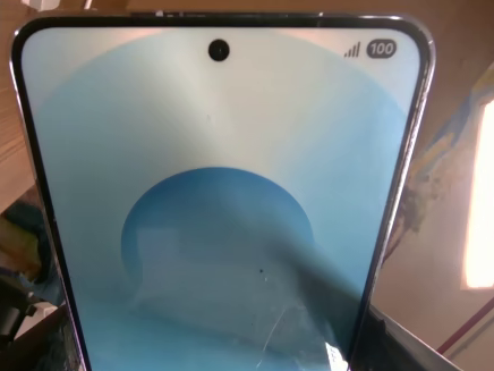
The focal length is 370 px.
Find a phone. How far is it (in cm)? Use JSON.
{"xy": [221, 124], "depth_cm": 6.9}
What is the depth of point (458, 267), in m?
2.404
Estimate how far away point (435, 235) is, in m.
2.426
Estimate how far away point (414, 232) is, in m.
2.466
